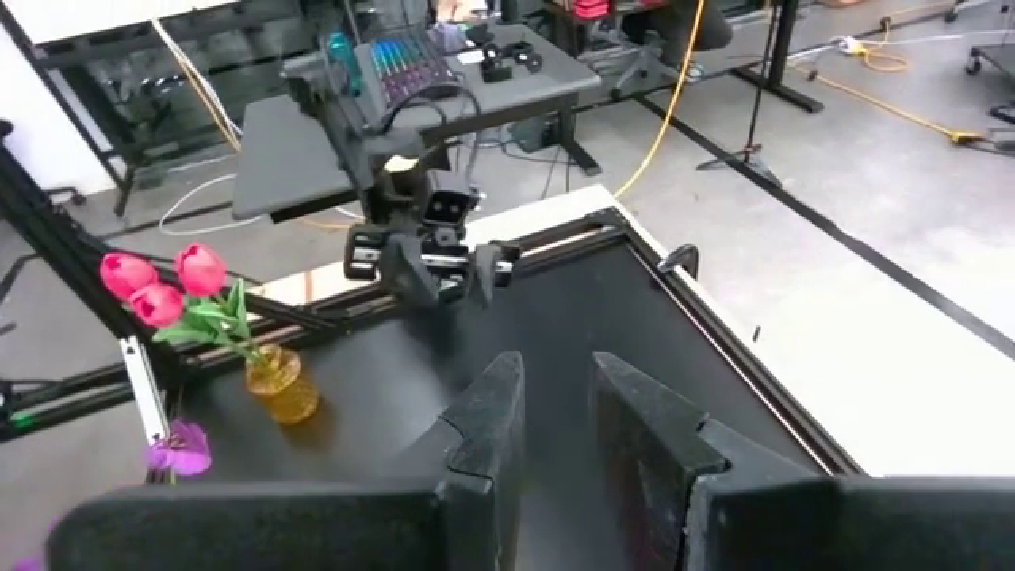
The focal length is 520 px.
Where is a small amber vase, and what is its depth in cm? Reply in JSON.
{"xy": [279, 386], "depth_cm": 63.9}
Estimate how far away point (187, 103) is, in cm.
328.7
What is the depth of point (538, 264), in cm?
86.0
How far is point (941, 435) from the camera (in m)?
1.430
